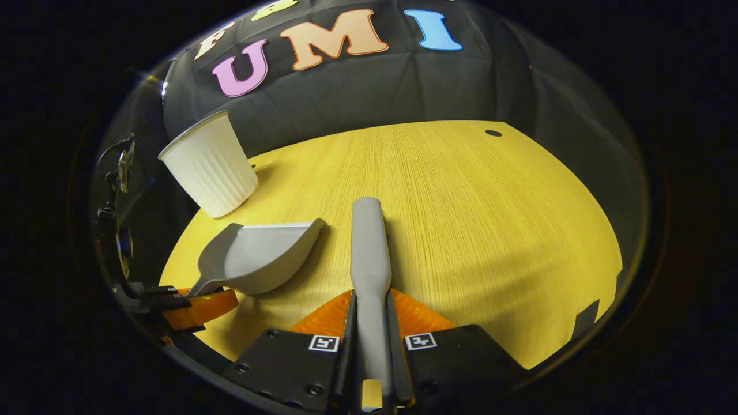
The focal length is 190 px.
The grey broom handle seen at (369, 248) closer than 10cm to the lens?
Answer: No.
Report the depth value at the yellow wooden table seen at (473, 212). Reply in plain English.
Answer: That's 21.6cm.
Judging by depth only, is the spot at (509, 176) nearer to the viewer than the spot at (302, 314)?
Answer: No.
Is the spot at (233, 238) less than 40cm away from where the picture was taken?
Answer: Yes.
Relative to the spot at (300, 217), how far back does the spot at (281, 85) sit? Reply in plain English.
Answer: It's 16.3cm deeper.
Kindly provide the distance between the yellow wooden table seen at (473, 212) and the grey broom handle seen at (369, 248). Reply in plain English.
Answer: I get 15.8cm.
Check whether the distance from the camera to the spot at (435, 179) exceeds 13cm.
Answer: Yes.
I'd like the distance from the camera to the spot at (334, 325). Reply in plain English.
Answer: I'd say 8.6cm.
